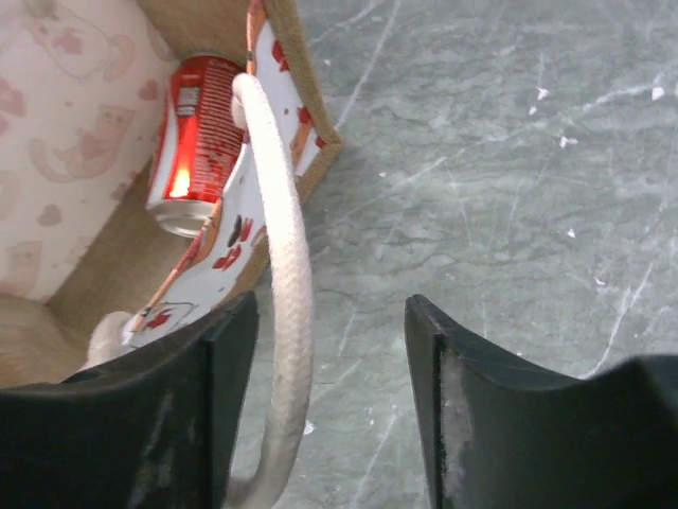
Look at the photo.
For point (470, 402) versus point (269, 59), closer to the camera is point (470, 402).
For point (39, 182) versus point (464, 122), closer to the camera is point (39, 182).
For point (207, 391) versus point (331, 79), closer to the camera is point (207, 391).
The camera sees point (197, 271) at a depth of 7.1 inches.
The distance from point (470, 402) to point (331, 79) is 11.7 inches.
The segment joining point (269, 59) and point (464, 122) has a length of 6.6 inches.
